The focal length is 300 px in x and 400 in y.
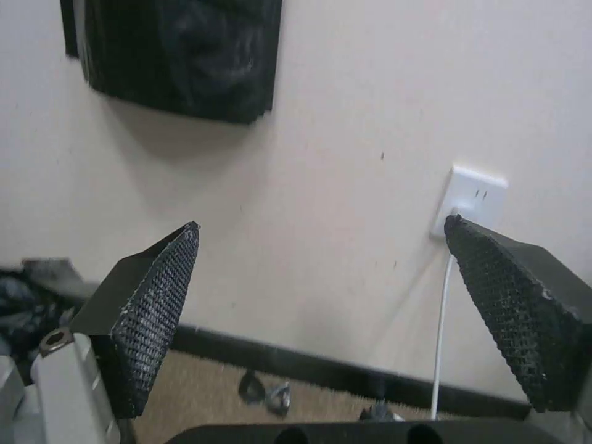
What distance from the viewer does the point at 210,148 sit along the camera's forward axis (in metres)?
0.478

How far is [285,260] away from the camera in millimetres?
540

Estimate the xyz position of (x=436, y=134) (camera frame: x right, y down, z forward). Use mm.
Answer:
(204, -97, 433)

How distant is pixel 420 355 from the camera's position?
0.594 m

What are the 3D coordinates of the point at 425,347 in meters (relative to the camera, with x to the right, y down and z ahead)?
(0.255, 0.185, 0.588)

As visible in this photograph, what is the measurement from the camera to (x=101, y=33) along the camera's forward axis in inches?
13.19

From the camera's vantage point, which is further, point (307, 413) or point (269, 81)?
point (307, 413)

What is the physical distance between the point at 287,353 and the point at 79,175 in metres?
0.450

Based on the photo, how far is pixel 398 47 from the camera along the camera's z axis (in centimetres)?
39.6

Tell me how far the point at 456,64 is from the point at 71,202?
648 mm

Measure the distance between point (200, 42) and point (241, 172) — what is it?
17.2cm

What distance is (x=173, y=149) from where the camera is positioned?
48.5cm

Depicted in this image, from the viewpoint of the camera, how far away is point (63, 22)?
416mm

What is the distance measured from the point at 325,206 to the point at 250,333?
258mm

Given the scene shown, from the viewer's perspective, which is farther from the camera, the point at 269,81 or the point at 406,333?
the point at 406,333

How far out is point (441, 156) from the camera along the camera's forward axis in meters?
0.446

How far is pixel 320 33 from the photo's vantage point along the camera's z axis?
402 mm

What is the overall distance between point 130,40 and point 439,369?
0.618 meters

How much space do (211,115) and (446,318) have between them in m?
0.490

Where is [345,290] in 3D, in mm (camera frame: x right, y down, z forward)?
(91, 94, 553)
